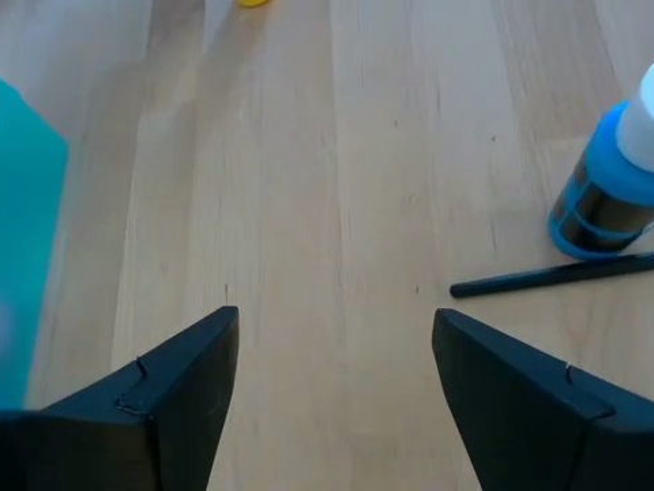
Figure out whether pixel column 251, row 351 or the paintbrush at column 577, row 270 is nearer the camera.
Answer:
paintbrush at column 577, row 270
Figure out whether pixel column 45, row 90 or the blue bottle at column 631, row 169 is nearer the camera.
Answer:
blue bottle at column 631, row 169
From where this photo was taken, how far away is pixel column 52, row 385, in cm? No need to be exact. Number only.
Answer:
25
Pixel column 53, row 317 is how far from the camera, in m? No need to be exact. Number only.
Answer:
0.27
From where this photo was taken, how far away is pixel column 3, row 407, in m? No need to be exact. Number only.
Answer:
0.24
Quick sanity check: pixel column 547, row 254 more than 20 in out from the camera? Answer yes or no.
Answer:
no
